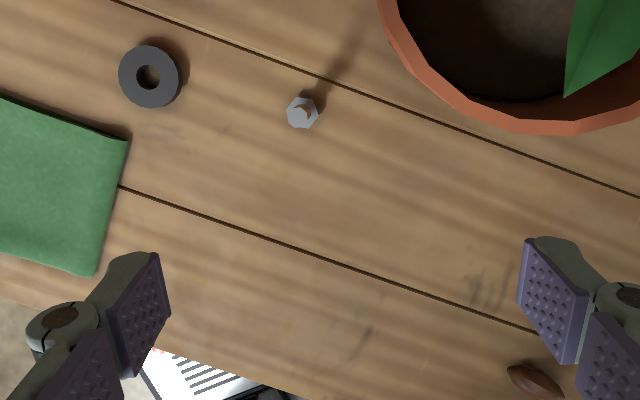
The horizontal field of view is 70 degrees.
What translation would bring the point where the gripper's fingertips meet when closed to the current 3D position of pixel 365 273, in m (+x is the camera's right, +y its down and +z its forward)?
(0.028, 0.032, 0.199)

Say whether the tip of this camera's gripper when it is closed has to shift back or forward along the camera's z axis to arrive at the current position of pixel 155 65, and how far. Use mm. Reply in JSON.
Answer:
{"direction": "forward", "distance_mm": 156}

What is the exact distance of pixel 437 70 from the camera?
219mm

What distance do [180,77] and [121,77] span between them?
1.48 inches

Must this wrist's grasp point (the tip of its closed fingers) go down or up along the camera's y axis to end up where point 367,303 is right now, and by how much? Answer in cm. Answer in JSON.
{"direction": "down", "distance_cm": 5.5}

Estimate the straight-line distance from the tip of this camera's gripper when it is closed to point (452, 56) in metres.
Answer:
0.13

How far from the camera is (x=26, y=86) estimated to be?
0.31 m

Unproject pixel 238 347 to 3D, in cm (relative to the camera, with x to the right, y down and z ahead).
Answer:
(-6.4, 11.5, 35.5)

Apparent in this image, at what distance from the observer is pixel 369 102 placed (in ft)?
1.00

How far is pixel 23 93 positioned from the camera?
12.22 inches

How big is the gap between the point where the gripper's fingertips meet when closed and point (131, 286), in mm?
59

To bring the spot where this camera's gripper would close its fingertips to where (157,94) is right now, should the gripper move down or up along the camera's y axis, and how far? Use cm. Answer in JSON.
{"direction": "up", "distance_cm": 9.2}

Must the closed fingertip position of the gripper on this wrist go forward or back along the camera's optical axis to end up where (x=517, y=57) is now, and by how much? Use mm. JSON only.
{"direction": "forward", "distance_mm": 79}

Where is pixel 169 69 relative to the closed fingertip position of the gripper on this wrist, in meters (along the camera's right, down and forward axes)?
(-0.104, -0.107, 0.157)

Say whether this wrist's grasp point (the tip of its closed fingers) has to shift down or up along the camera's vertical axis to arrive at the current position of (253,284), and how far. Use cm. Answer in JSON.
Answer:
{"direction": "down", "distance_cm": 4.1}

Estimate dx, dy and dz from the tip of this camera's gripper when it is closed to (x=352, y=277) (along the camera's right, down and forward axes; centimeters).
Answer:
(1.8, 3.5, 19.9)

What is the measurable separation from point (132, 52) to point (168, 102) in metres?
0.04

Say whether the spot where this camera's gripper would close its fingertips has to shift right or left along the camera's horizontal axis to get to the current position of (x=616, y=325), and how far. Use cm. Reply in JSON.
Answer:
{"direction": "right", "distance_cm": 5.6}

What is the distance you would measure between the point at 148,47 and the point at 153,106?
0.04m

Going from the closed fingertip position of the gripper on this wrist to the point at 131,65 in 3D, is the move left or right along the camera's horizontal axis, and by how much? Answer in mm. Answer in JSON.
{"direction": "left", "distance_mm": 128}
